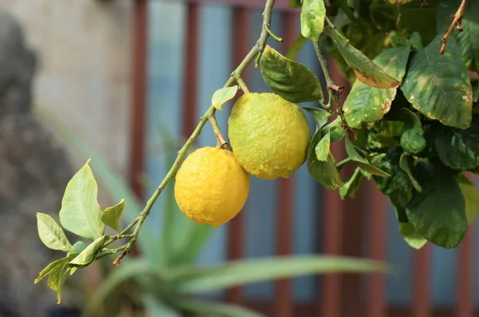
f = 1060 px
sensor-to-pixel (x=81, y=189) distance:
90.0 cm.
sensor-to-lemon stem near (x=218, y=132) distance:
90.8 cm.
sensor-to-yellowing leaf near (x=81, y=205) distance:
89.5 cm.
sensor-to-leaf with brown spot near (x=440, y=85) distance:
91.1 cm.
